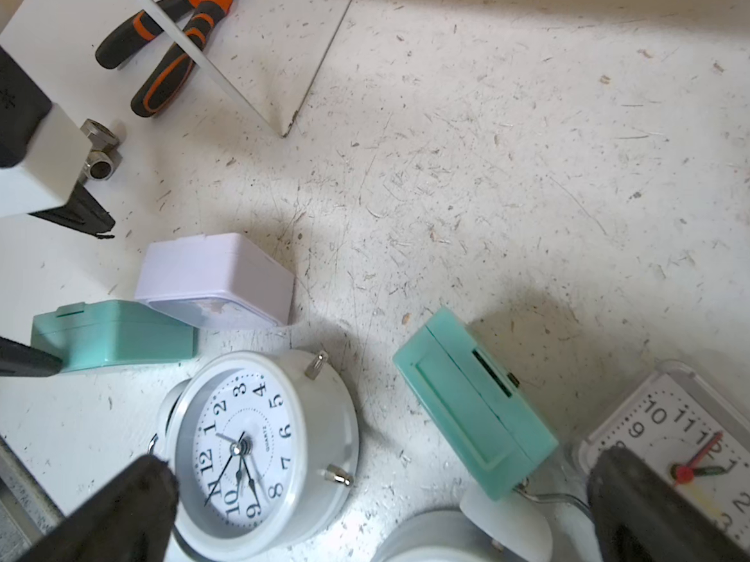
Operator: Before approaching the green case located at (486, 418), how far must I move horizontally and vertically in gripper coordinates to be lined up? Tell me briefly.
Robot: You'd move 4.0 cm right and 4.0 cm down.
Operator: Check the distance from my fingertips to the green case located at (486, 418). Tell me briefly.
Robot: 7.7 cm away.
